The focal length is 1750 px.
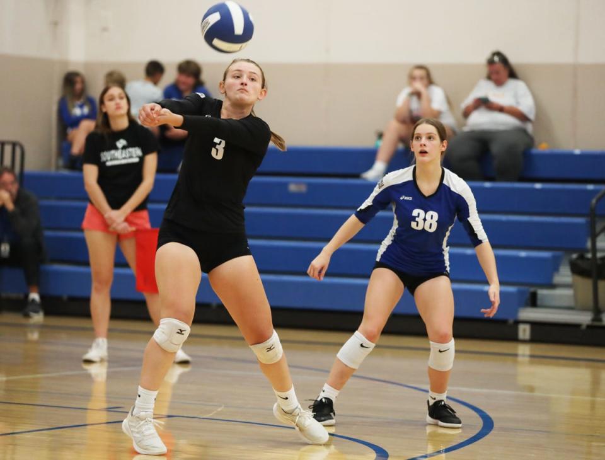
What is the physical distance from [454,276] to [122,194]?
15.9 ft

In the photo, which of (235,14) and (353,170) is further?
(353,170)

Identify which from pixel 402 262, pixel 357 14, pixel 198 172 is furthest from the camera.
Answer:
pixel 357 14

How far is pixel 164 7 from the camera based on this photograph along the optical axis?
71.4 ft

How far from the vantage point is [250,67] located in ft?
25.1

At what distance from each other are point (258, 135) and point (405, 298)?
28.6ft

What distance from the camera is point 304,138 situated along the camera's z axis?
21.1 m

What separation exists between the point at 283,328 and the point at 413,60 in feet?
15.7

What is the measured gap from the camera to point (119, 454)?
289 inches

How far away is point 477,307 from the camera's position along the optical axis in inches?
613

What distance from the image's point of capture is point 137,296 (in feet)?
56.7

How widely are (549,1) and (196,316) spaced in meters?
5.43

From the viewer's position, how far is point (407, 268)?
885 centimetres

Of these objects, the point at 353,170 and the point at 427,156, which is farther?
the point at 353,170

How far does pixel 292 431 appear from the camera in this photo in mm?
8535

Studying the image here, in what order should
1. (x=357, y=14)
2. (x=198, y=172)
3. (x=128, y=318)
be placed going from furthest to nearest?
(x=357, y=14)
(x=128, y=318)
(x=198, y=172)

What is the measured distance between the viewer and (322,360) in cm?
1316

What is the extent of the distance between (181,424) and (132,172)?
4.17 metres

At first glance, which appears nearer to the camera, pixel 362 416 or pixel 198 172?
pixel 198 172

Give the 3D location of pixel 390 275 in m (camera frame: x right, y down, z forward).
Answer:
(0.45, 0.23, 8.85)

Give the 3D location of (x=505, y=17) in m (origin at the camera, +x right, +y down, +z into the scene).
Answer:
(2.27, -2.37, 19.50)

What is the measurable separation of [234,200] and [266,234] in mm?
10477

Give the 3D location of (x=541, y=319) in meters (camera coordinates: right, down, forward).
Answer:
(2.10, 0.79, 15.38)
